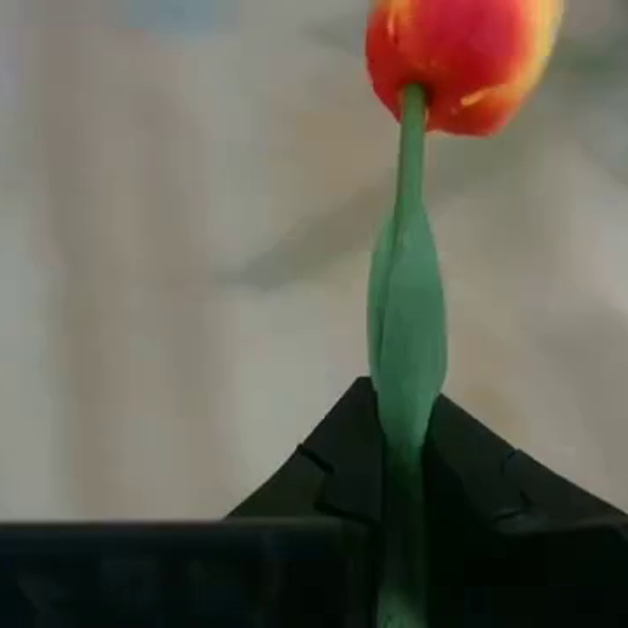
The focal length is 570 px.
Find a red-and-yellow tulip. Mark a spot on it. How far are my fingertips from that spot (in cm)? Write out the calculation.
Where the fingertips would meet: at (404, 406), depth ~ 10.9 cm
Red-and-yellow tulip: at (466, 60), depth ~ 9.5 cm
Ahead = object depth - fingertip depth = 9.5 - 10.9 = -1.4 cm
Right of the fingertips ~ 0.9 cm
Down from the fingertips ~ -6.0 cm
Distance = sqrt(ahead**2 + right**2 + down**2) = sqrt((-1.4)**2 + 0.9**2 + (-6.0)**2) = 6.2 cm
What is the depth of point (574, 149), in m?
0.199
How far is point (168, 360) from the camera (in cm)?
21.2
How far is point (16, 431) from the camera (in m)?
0.218
